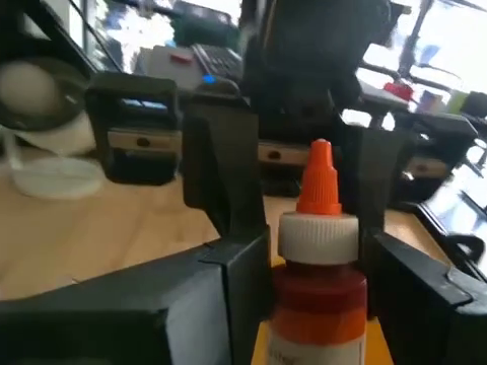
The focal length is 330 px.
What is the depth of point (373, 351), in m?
0.300
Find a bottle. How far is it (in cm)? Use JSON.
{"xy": [318, 324], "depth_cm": 9.1}
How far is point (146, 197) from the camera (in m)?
0.493
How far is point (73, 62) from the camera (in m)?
0.393
